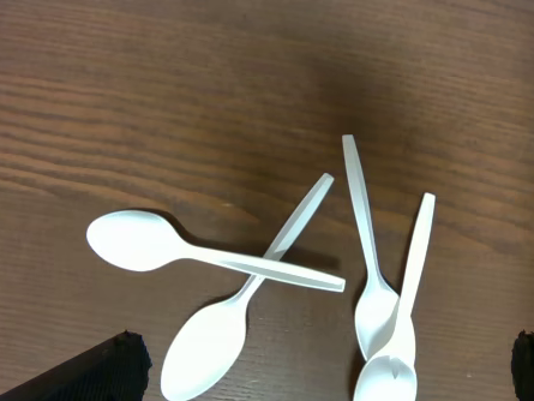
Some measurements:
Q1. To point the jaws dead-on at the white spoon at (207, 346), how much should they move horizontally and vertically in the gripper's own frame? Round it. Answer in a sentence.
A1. The sideways and vertical offset from the gripper's axis to the white spoon at (207, 346) is 3 inches to the left and 4 inches down.

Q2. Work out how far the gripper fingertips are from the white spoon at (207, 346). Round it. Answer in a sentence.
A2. The distance separating the white spoon at (207, 346) from the fingertips is 6 inches.

